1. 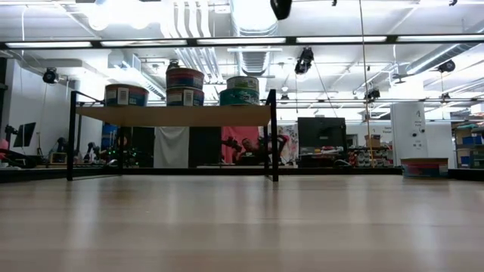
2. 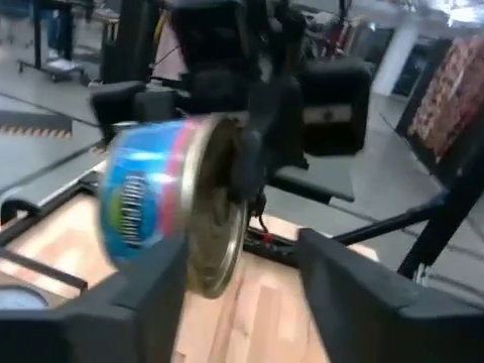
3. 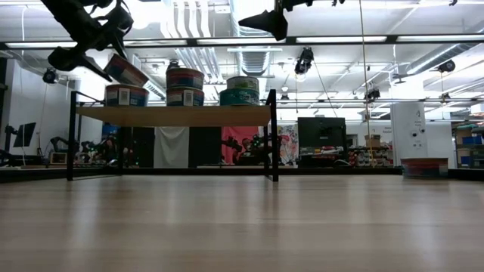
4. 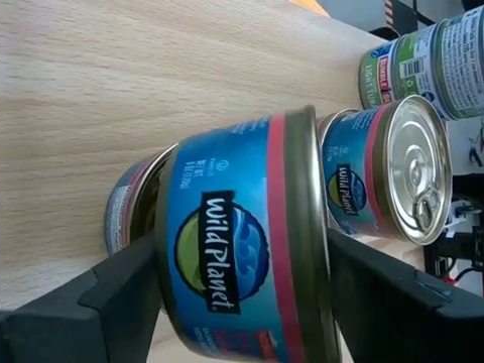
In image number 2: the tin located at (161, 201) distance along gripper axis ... 1.6 cm
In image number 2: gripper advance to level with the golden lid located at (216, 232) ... 3.7 cm
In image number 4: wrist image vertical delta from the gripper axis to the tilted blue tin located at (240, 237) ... 1.7 cm up
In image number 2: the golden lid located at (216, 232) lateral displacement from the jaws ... 0.9 cm to the left
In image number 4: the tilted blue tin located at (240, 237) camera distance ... 7.8 cm
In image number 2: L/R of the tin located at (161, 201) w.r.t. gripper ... left
